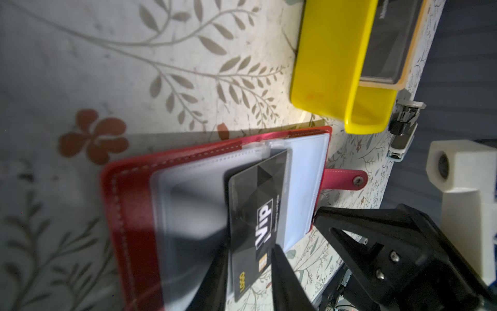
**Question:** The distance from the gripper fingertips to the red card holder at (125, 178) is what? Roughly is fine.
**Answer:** The distance separating the red card holder at (125, 178) from the fingertips is 7 cm.

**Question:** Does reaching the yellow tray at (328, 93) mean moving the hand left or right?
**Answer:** With respect to the fingers, the yellow tray at (328, 93) is located on the right.

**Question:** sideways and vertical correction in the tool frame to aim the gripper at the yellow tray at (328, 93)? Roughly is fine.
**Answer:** In the tool frame, pointing the fingers straight at the yellow tray at (328, 93) calls for a shift of 4 cm right and 7 cm up.

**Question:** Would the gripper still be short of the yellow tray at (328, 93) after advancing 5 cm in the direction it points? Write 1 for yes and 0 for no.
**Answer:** 0

